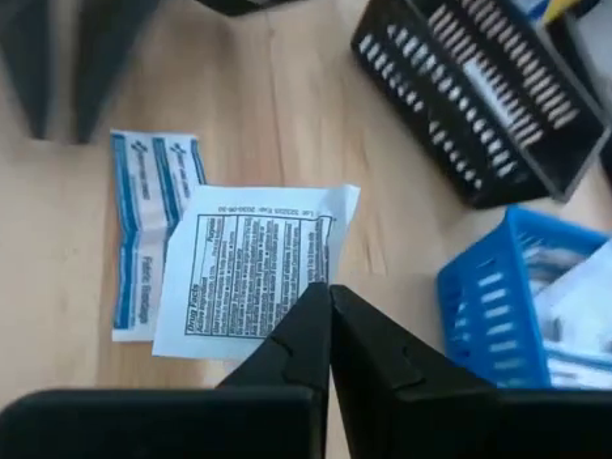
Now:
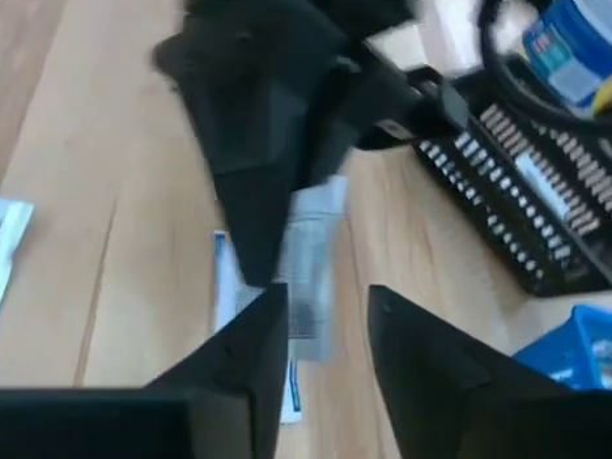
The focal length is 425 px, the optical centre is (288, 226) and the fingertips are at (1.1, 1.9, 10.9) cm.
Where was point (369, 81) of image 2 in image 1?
out of view
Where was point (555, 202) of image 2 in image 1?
[499, 111]
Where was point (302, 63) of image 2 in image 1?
out of view
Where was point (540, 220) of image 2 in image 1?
[481, 124]
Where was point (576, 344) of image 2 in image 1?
[507, 249]
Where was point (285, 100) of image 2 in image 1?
out of view
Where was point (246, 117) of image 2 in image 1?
out of view
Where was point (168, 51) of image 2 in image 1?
out of view
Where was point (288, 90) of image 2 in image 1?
out of view
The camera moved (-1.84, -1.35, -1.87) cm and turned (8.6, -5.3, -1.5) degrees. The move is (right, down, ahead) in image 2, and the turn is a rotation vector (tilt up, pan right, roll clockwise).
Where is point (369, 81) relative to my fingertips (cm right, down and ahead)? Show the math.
Same point in image 1: out of view, so can't triangulate
Depth ≈ 13.7 cm
Right of the camera = (x - centre x) × depth / focal length = (369 - 288) × 13.7 / 425 = 2.6 cm
Down from the camera = (y - centre y) × depth / focal length = (81 - 226) × 13.7 / 425 = -4.7 cm
From the fingertips = (right, down, depth) - fingertips = (2.6, -4.7, 13.7) - (1.1, 1.9, 10.9) = (1.5, -6.6, 2.8) cm
Would closing now pinch that exact spot? no
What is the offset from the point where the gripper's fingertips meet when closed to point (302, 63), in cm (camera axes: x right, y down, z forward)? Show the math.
Same point in image 1: out of view, so can't triangulate
Depth ≈ 12.0 cm
Right of the camera = (x - centre x) × depth / focal length = (302 - 288) × 12.0 / 425 = 0.4 cm
Down from the camera = (y - centre y) × depth / focal length = (63 - 226) × 12.0 / 425 = -4.6 cm
From the fingertips = (right, down, depth) - fingertips = (0.4, -4.6, 12.0) - (1.1, 1.9, 10.9) = (-0.7, -6.5, 1.1) cm
Would closing now pinch that exact spot? no
